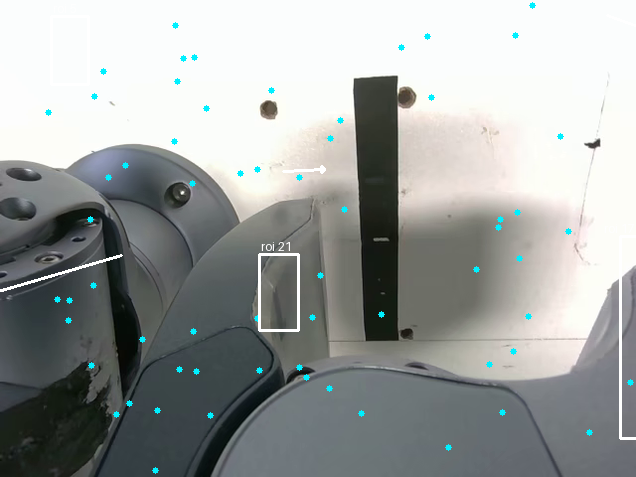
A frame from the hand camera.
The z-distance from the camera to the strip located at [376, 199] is 20.0 cm.
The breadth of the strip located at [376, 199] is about 2.0 cm.
